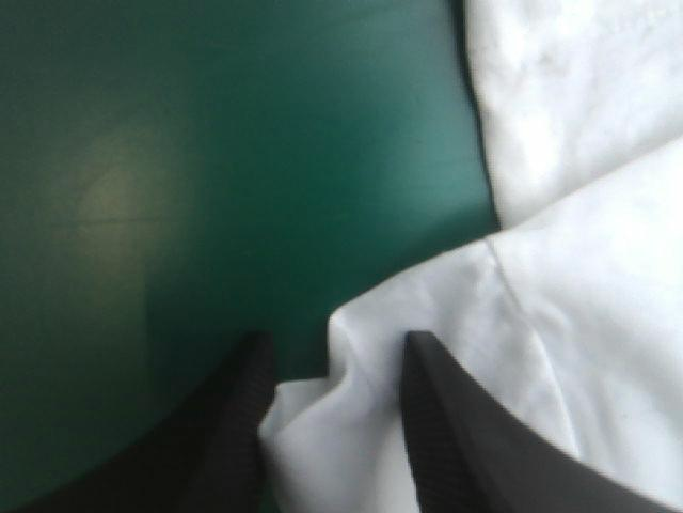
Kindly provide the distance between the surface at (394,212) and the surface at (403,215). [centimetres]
0.2
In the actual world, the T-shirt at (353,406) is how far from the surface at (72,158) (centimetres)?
7.7
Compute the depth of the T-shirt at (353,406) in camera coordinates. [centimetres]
11.3
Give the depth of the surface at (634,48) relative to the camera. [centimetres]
10.3
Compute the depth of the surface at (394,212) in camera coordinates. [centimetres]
10.9
